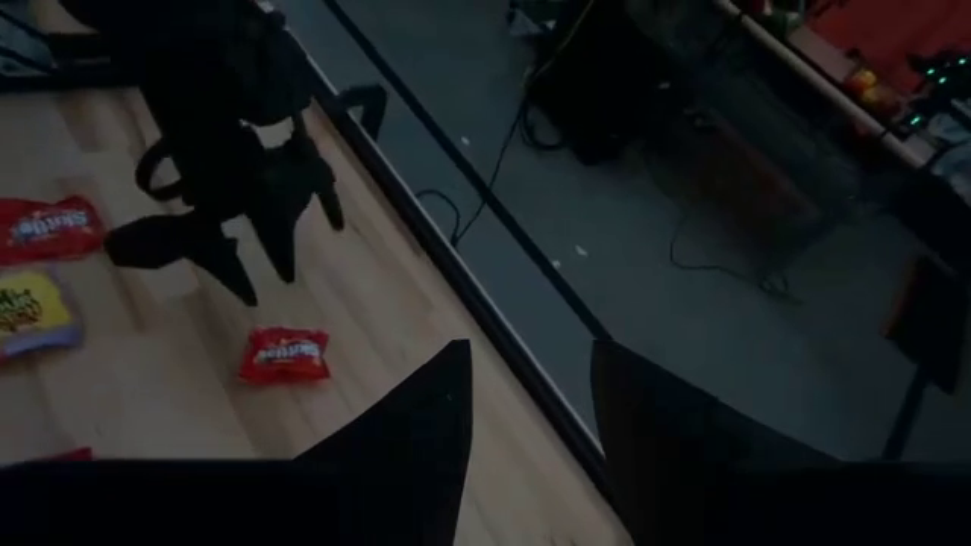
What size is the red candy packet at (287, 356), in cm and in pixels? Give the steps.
True size ~ 6.9 cm
Opposite edges: (246, 356), (322, 356)
Size in the image = 322 - 246 = 76 px
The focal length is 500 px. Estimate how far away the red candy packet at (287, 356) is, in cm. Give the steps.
Depth = focal length * true size / size in the image = 500 * 6.9 / 76 = 45.4 cm
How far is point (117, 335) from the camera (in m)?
0.434
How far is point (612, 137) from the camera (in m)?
2.514
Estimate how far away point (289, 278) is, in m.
0.475
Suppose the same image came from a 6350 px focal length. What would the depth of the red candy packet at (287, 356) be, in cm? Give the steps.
Depth = focal length * true size / size in the image = 6350 * 6.9 / 76 = 576.5 cm
